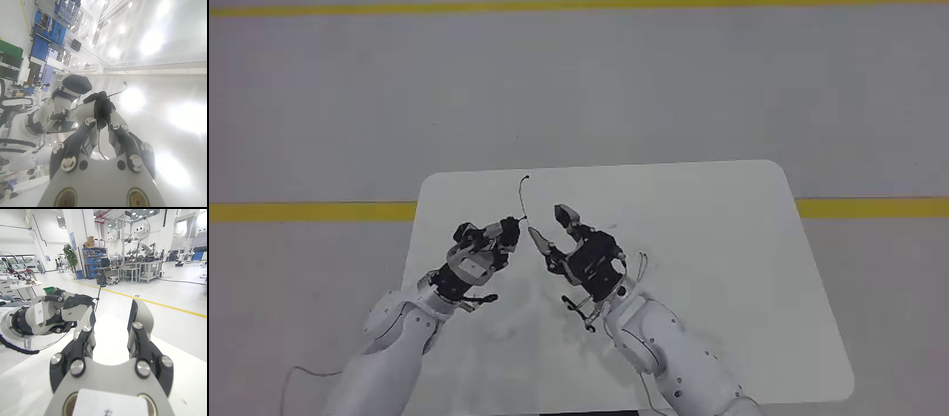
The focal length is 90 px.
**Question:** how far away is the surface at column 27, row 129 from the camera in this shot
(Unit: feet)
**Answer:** About 0.7 feet

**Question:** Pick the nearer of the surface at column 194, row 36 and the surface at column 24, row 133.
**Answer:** The surface at column 24, row 133

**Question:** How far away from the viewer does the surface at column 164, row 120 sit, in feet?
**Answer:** About 6.3 feet

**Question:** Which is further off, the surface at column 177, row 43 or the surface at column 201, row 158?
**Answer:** The surface at column 177, row 43

